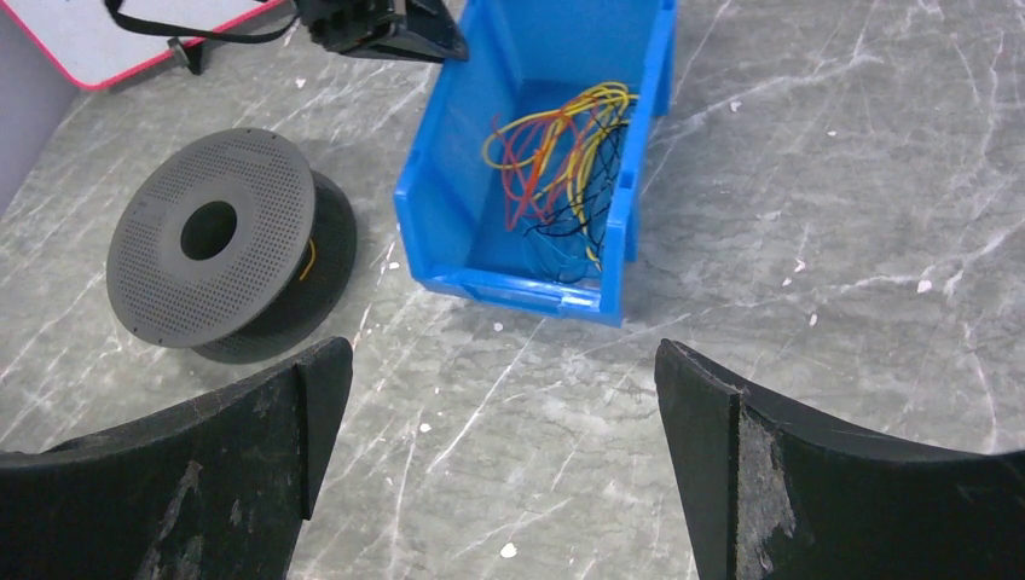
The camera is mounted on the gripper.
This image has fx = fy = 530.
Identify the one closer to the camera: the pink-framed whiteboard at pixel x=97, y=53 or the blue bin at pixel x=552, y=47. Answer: The blue bin
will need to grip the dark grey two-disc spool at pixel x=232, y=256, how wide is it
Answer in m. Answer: 0.185 metres
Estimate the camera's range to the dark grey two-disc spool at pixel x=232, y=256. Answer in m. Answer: 0.416 metres
